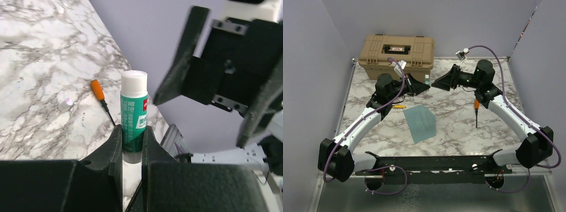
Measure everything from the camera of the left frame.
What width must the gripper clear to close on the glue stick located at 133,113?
0.7 inches
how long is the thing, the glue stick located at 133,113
2.9 inches
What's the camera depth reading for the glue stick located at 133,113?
4.8 inches
